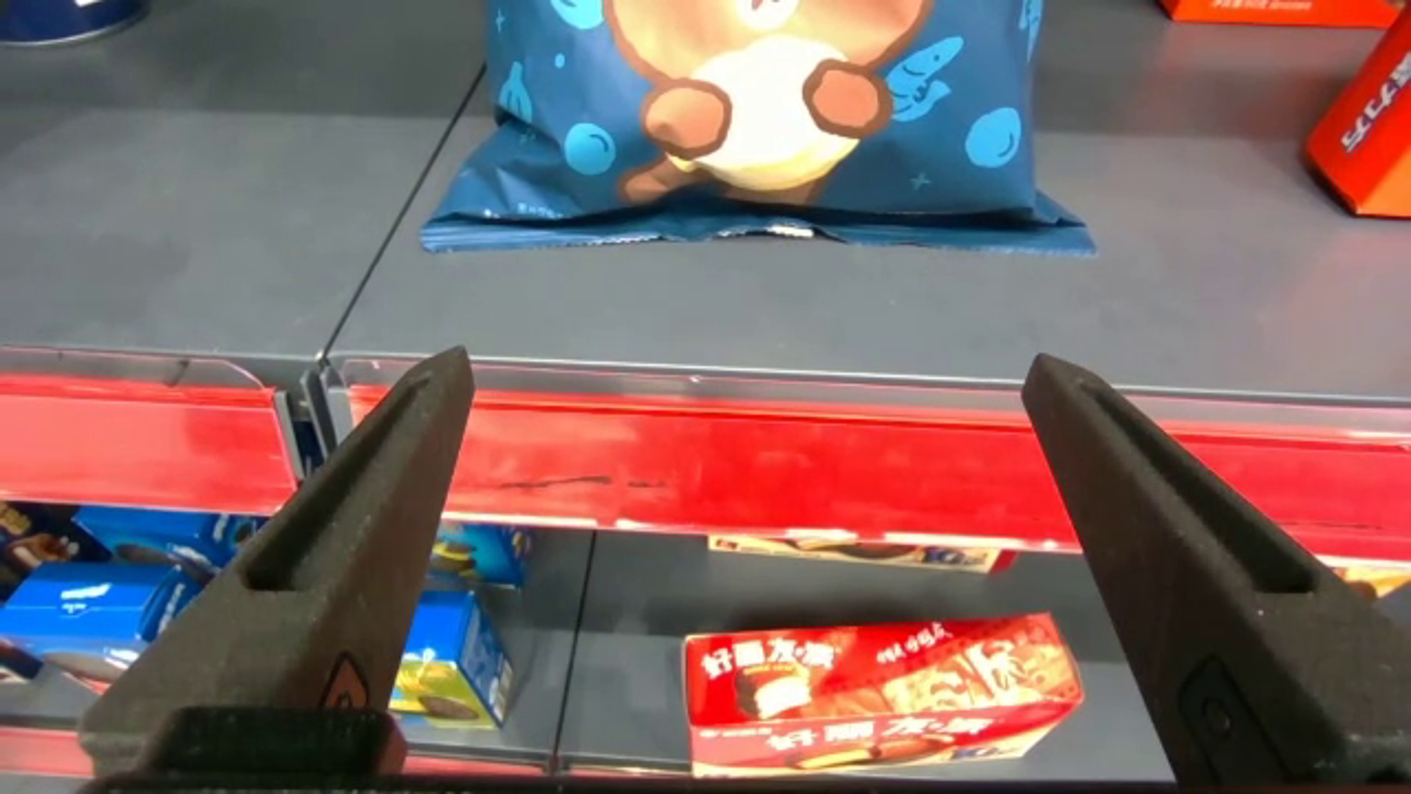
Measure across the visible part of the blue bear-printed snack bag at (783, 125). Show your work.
Real size ≈ 15.6 cm
Opposite edges: (499, 125), (1030, 125)
Apparent size = 1030 − 499 = 531 px
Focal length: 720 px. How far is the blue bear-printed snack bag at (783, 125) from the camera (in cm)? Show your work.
Distance from the camera = focal length × real size ÷ apparent size = 720 × 15.6 ÷ 531 = 21.2 cm
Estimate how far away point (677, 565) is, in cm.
56.6
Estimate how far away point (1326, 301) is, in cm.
21.4
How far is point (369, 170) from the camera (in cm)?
26.6
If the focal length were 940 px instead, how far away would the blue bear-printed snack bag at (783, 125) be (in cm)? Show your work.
Distance from the camera = focal length × real size ÷ apparent size = 940 × 15.6 ÷ 531 = 27.6 cm
